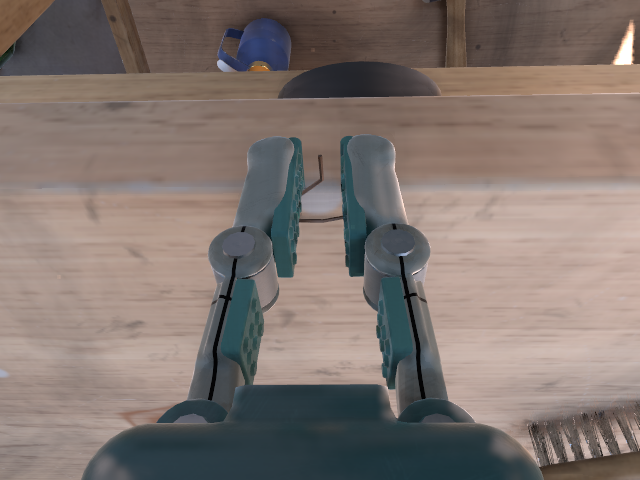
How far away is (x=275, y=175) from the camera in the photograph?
11.0 cm

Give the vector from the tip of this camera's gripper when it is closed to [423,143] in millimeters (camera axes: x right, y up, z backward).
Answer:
(32, 18, -34)

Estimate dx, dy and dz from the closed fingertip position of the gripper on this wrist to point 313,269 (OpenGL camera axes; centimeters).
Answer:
(-0.3, -2.3, -5.1)

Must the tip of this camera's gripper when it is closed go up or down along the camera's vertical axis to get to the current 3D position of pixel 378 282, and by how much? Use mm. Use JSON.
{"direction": "down", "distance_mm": 21}

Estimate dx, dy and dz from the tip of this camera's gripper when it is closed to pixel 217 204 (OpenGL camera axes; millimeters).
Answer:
(-32, -2, -28)

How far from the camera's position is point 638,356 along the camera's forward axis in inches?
8.25

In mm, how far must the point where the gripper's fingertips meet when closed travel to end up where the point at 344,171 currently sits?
7

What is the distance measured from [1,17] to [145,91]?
278 millimetres

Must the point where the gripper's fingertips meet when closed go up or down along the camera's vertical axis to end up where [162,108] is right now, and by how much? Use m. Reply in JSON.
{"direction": "up", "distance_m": 0.034}

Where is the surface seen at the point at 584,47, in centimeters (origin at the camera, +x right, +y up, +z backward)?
(41.3, 30.1, -75.7)

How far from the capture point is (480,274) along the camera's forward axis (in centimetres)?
17.0

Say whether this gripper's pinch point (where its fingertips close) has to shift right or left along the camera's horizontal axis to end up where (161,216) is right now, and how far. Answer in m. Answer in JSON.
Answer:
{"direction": "left", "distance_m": 0.050}

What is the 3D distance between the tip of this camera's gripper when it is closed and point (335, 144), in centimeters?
3.9

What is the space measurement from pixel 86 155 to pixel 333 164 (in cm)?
7.9

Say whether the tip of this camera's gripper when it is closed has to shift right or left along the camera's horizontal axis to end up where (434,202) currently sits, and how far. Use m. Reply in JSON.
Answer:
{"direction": "right", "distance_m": 0.034}

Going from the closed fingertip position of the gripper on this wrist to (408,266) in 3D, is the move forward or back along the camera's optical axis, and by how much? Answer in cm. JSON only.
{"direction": "back", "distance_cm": 2.8}

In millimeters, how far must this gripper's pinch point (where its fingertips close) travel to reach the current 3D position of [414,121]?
59

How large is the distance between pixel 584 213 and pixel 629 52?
31.10 inches

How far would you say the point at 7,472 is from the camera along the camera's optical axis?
13.72 inches

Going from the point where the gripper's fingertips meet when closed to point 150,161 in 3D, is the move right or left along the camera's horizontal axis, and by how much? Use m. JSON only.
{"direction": "left", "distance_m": 0.053}
